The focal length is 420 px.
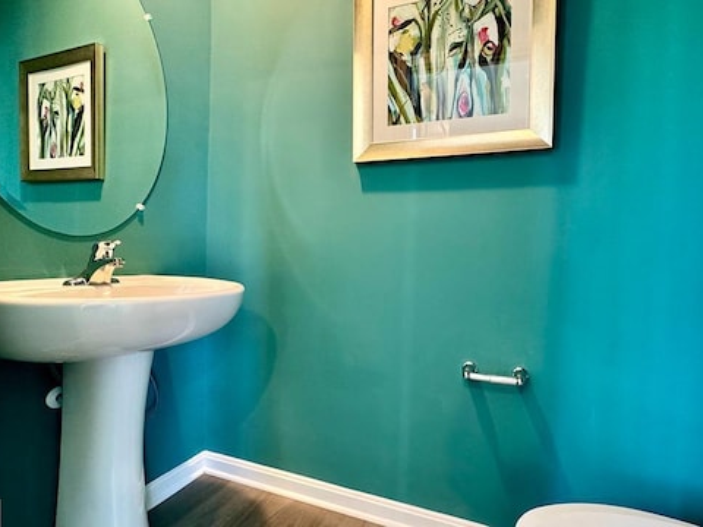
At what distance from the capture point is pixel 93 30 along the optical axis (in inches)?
50.7

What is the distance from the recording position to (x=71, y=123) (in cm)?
125

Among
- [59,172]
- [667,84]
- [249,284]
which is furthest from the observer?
[249,284]

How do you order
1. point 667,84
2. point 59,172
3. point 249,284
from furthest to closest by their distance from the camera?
point 249,284, point 59,172, point 667,84

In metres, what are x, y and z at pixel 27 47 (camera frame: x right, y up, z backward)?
(-0.82, 0.55, -1.14)

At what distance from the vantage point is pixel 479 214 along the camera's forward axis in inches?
47.6

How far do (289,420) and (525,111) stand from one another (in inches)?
50.3

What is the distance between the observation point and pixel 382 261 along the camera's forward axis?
1358mm

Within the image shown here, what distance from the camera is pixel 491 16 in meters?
1.14

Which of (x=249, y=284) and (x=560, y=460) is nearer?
(x=560, y=460)

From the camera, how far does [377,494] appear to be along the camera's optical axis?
139cm

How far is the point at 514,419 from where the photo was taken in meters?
1.18

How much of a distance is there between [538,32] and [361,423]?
1280 mm

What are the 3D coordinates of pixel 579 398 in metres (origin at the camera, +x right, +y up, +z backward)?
(0.62, -0.37, -1.10)

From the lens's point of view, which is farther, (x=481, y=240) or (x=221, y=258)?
(x=221, y=258)

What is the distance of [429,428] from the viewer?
1302 millimetres

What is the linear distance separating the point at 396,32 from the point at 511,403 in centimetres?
116

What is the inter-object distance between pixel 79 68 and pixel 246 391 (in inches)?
45.8

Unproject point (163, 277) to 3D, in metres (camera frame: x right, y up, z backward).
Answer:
(-0.58, -0.04, -1.38)

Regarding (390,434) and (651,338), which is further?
(390,434)

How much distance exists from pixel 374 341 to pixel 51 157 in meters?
1.05

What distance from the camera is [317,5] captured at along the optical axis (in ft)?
4.71

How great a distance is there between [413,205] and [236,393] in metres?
0.98
